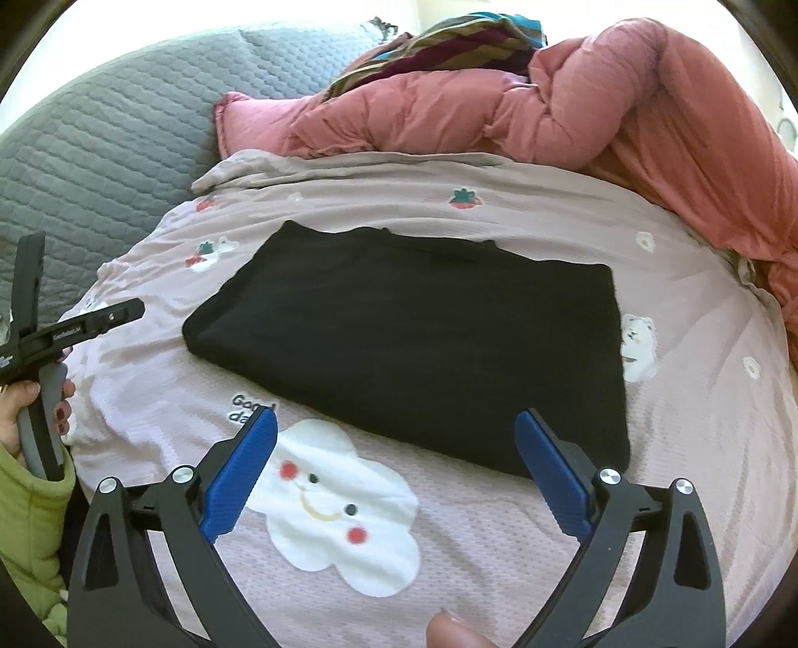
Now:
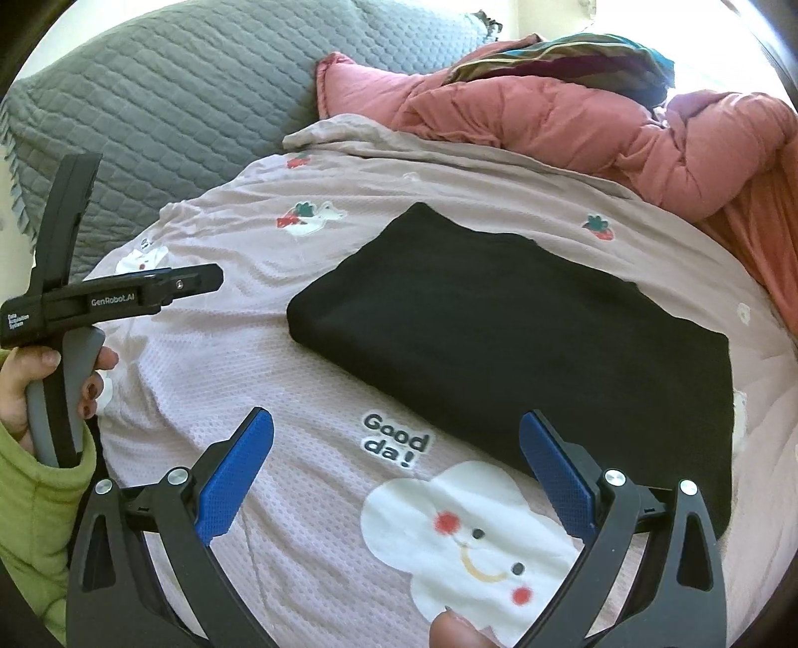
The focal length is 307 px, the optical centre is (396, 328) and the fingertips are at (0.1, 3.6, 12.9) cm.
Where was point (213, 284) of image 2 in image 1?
[136, 315]
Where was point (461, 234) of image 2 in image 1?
[319, 239]
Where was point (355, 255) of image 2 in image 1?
[233, 278]
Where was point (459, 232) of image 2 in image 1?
[317, 237]
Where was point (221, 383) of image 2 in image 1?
[145, 394]
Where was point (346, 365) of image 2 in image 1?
[227, 365]
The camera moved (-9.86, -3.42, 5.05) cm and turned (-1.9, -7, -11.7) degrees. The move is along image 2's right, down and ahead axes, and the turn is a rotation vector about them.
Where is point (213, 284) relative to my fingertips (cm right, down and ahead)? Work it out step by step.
Match in image 1: (136, 315)
Lens distortion: too large to triangulate
Depth by eye ≈ 17.7 cm
Right of the camera ≈ -12.2 cm
Down from the camera ≈ -2.9 cm
From the fingertips = (right, down, depth) - fingertips = (-12.2, -2.9, 17.7) - (0.1, 3.6, 12.9) = (-12.3, -6.5, 4.8) cm
Is that point where the fingertips would close? no
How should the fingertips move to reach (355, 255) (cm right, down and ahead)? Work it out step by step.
Match in image 1: (233, 278)
Lens distortion: too large to triangulate
Depth by eye ≈ 30.1 cm
Right of the camera ≈ -4.1 cm
Down from the camera ≈ -7.3 cm
From the fingertips = (right, down, depth) - fingertips = (-4.1, -7.3, 30.1) - (0.1, 3.6, 12.9) = (-4.2, -10.9, 17.2) cm
Is that point where the fingertips would close? no
